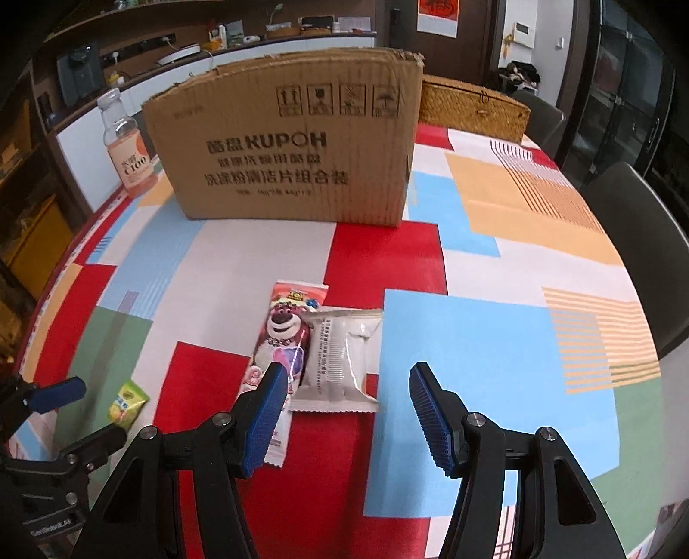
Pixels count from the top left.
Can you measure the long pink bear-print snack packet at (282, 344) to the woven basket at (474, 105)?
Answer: around 0.53 meters
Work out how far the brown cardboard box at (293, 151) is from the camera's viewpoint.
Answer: around 0.18 meters
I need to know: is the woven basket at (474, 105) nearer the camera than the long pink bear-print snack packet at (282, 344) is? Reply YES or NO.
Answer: NO
